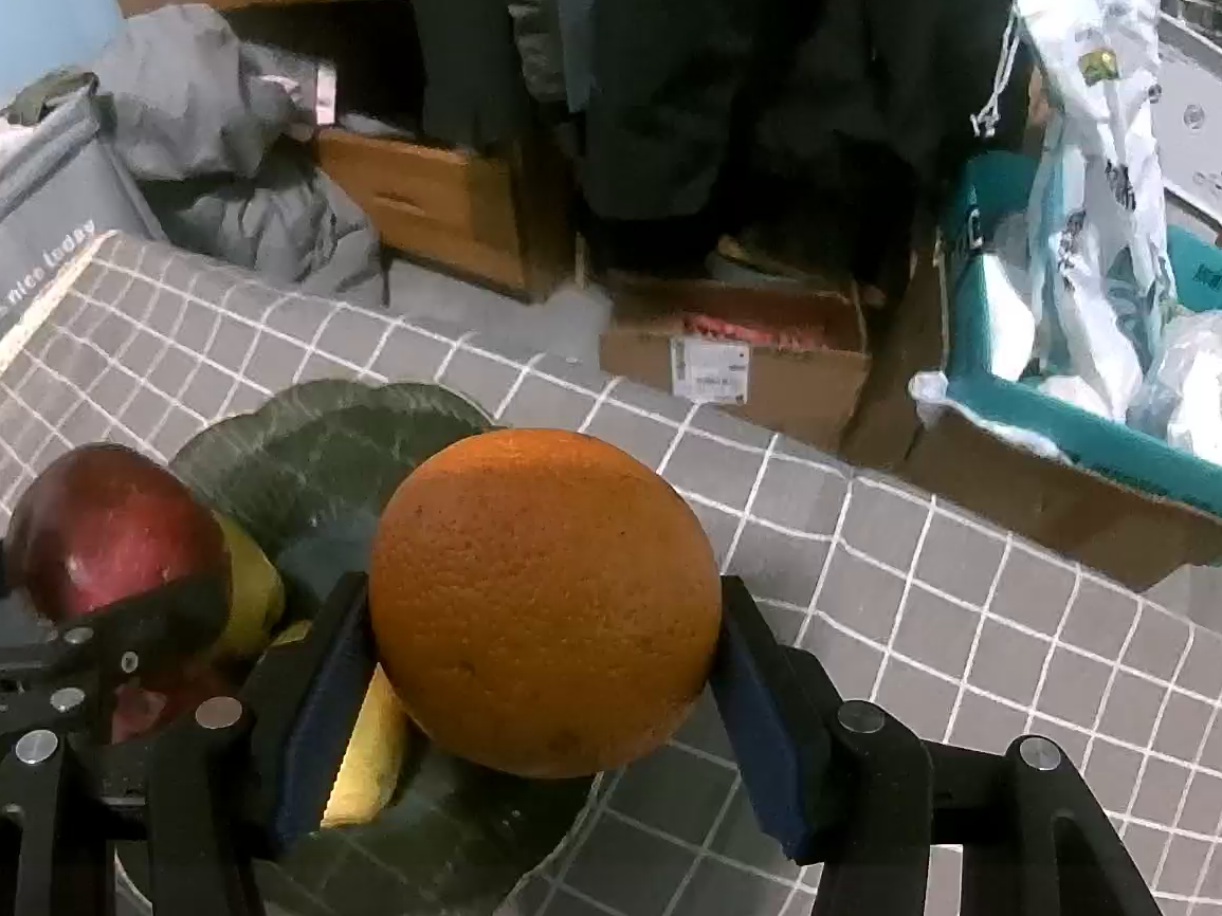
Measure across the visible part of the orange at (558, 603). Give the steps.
Actual size: about 5.6 cm
Edge pixels: (370, 603), (719, 603)
Size in pixels = 719 - 370 = 349 px
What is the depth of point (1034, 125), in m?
0.41
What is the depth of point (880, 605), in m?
0.23
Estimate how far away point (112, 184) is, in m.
0.45
